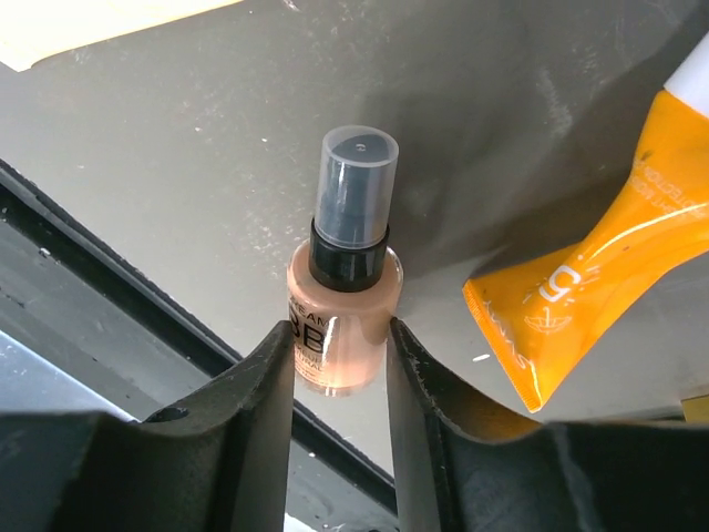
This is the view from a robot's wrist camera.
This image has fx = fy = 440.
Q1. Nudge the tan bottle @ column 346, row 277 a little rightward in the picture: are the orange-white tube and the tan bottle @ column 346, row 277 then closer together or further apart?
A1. Closer together.

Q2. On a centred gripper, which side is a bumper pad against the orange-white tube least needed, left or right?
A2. Left.

